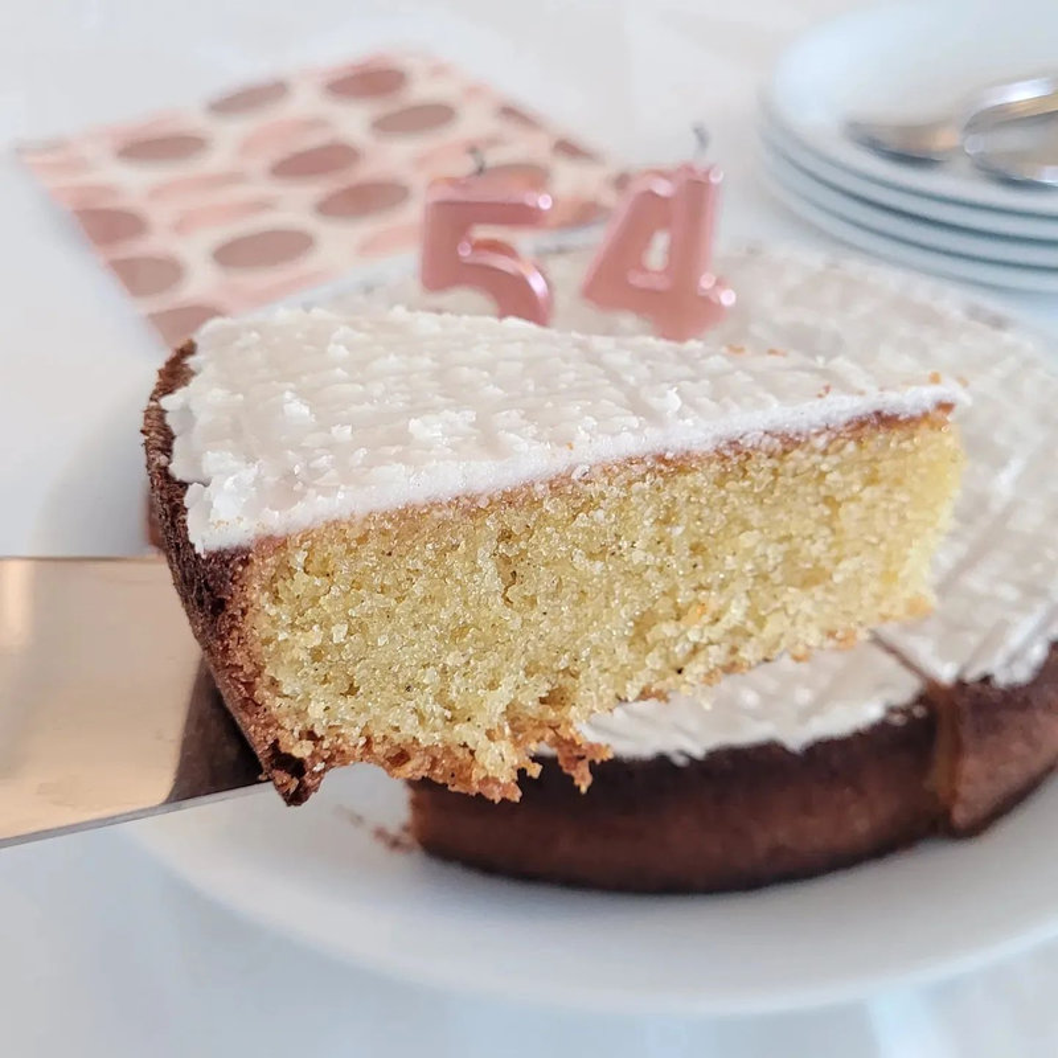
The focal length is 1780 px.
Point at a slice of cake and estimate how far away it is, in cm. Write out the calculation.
Pixel: (523, 528)
Endpoints: (165, 548), (952, 495)
Span in the image = √((952 - 165)² + (548 - 495)²) = 789 px
Physical span ≈ 12.2 cm
Depth = focal length · physical span / span in the image = 1780 · 12.2 / 789 = 27.5 cm
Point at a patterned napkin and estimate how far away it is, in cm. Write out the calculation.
Pixel: (300, 180)
Endpoints: (78, 222), (597, 154)
Span in the image = √((597 - 78)² + (222 - 154)²) = 523 px
Physical span ≈ 13.8 cm
Depth = focal length · physical span / span in the image = 1780 · 13.8 / 523 = 47.0 cm
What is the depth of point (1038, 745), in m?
0.282
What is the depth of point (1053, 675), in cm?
28.5
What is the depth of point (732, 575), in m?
0.294
